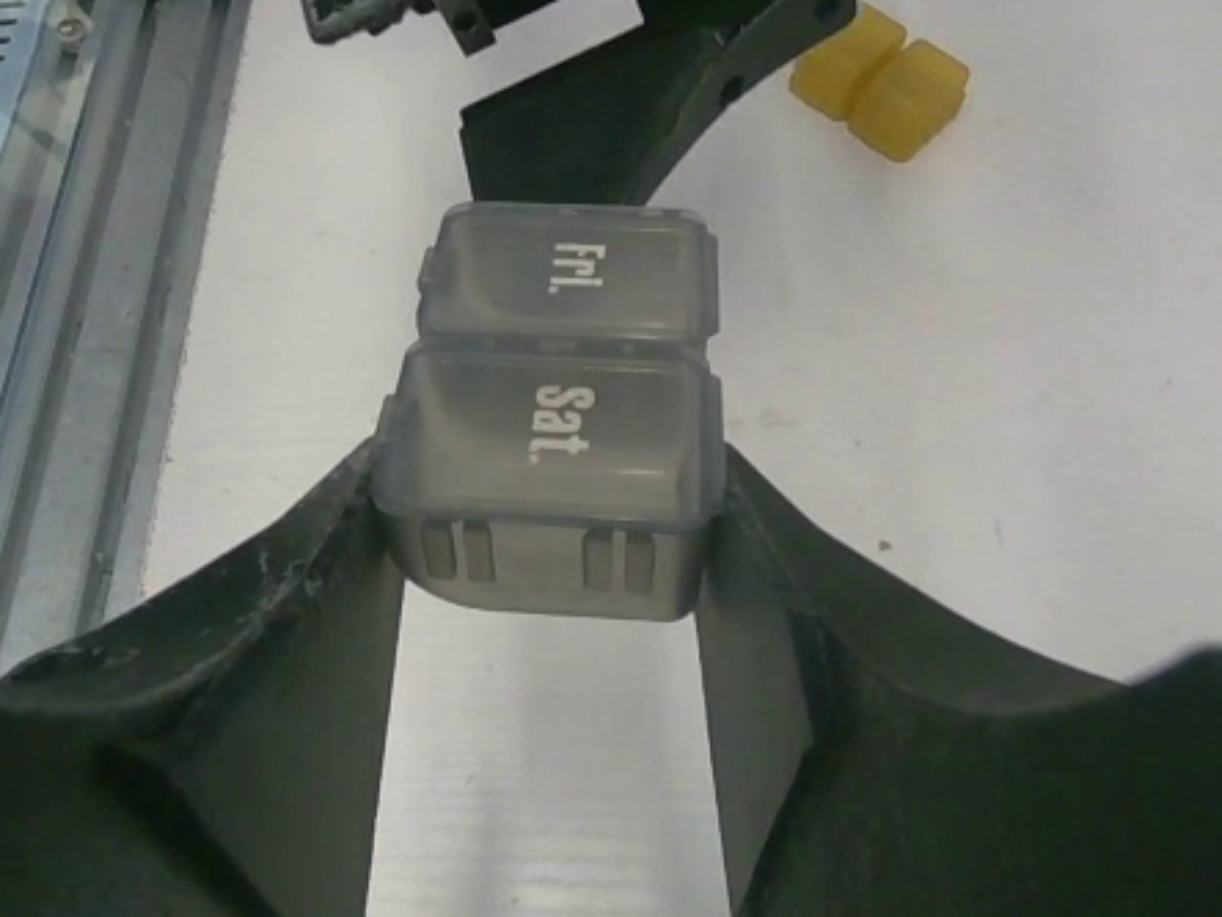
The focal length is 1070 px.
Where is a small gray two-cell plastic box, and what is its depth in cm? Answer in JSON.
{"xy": [551, 455], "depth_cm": 12.3}
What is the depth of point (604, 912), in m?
0.282
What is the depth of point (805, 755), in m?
0.082
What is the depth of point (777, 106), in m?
0.424
